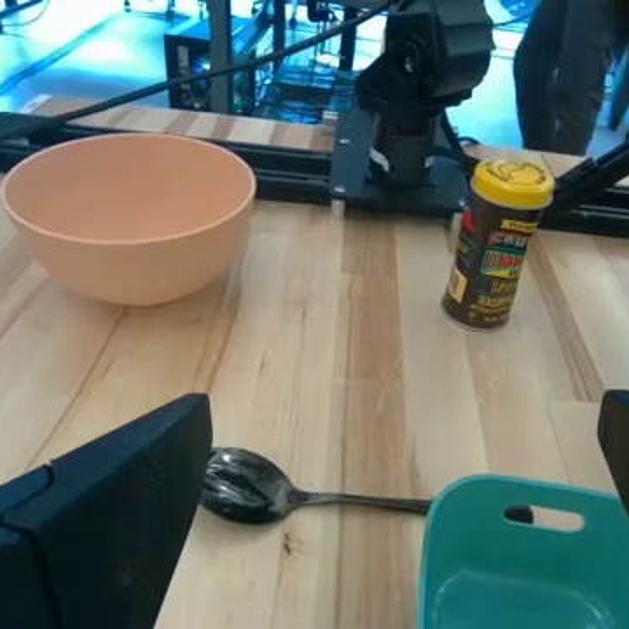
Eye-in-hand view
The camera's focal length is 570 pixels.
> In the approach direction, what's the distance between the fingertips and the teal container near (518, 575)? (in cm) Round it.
About 10 cm.
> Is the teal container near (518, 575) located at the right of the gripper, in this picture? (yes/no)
yes
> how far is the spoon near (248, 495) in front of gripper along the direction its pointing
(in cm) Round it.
Still 12 cm.
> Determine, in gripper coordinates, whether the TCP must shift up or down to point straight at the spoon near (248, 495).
The gripper should go down.
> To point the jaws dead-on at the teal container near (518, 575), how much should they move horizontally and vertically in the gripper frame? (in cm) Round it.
It's 6 cm right and 13 cm down.
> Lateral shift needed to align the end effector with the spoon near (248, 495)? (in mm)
63 mm left or so.
